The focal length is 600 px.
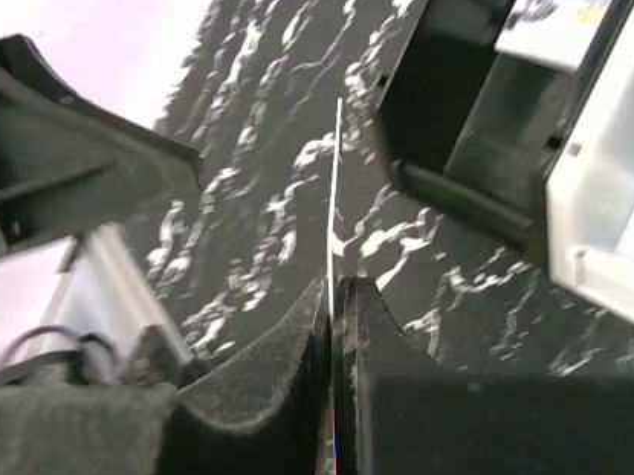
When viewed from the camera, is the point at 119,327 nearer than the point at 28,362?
No

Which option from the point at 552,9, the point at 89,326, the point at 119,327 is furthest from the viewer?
the point at 89,326

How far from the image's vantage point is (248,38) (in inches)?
22.52

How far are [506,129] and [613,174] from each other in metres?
0.104

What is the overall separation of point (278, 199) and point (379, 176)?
4.17 inches

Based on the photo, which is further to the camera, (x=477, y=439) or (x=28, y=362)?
(x=28, y=362)

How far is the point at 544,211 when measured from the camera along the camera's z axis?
0.260 meters

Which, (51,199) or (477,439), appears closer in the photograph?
(477,439)

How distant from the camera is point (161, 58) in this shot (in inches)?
25.72

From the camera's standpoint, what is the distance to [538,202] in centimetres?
26.1

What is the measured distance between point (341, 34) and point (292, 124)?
0.083 meters

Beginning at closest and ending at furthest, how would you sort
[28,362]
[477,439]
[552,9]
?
[477,439] → [552,9] → [28,362]

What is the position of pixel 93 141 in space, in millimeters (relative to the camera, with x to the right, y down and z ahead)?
(-90, -39, 250)

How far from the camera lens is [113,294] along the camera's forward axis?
0.668m

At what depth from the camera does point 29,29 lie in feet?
1.903

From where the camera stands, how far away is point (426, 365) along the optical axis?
0.088 m

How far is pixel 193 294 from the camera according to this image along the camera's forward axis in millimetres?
561

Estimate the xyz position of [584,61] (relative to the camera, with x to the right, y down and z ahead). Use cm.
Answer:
(11.5, -7.5, 24.6)

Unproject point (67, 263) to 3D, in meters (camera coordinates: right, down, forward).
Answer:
(-0.300, 0.031, 0.755)

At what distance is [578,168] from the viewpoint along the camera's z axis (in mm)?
240

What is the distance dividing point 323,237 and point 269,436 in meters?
0.398

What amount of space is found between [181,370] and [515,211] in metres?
0.360

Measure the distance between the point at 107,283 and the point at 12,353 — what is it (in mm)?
172
